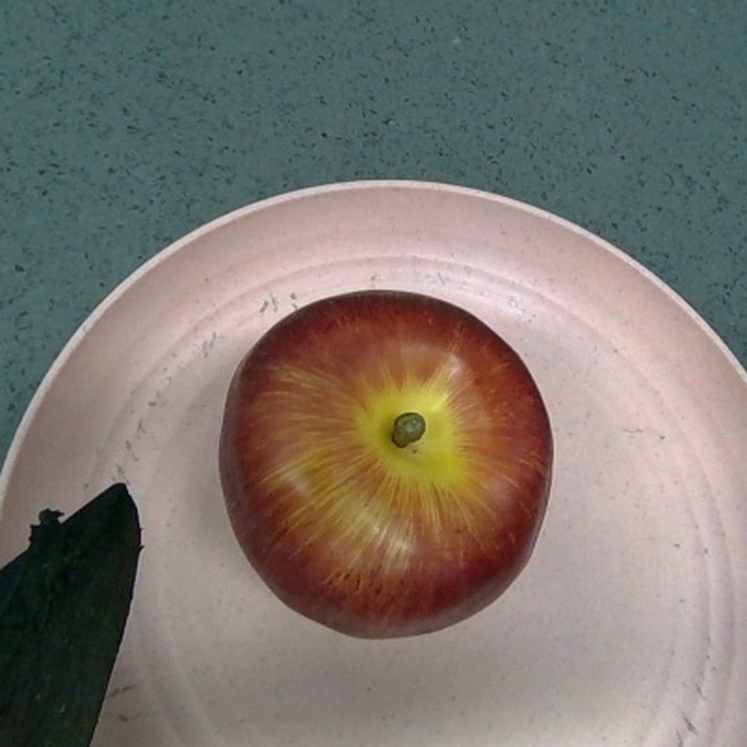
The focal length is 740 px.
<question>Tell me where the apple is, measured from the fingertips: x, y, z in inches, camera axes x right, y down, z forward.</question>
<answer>-0.3, -0.2, 1.9</answer>
